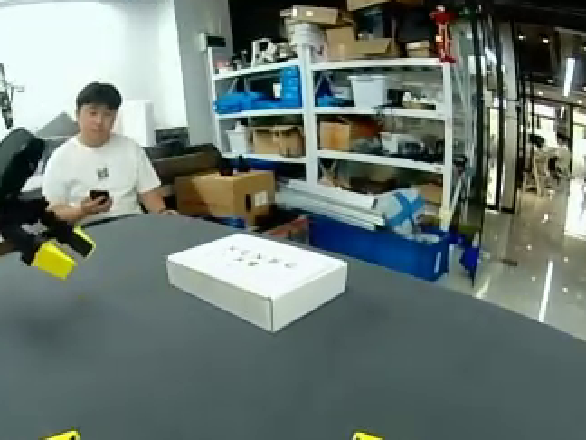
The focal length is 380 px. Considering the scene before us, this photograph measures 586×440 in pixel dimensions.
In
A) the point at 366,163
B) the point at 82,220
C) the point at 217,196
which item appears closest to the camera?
the point at 82,220

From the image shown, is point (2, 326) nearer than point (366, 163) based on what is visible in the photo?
Yes

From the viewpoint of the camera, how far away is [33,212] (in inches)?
14.02

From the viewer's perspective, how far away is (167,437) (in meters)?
0.246

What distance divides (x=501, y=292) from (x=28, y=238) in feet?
8.595

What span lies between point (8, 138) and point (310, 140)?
2922mm

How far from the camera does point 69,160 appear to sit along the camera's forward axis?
5.013 feet

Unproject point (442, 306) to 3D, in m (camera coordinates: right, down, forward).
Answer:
(0.201, 0.104, 0.469)

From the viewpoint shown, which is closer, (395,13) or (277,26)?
(395,13)

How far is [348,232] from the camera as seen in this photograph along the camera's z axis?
260.3 cm

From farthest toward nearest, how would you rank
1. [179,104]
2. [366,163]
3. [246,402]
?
[179,104]
[366,163]
[246,402]

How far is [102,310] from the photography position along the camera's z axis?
0.444 meters

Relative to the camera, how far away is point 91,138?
5.025 ft

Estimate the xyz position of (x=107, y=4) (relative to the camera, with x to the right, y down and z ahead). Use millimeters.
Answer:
(-1658, -2273, 3064)

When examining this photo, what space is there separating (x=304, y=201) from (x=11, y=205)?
102.52 inches

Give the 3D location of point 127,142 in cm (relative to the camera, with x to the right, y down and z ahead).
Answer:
(-77.6, -40.4, 170.3)

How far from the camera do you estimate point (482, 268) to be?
104.25 inches

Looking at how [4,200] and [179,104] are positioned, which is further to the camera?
[179,104]

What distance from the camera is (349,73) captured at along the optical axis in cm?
293.0

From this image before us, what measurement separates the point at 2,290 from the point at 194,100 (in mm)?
3491

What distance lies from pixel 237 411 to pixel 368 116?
302.3 cm

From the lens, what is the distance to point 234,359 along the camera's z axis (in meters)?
0.353

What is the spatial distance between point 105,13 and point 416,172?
3.193 meters
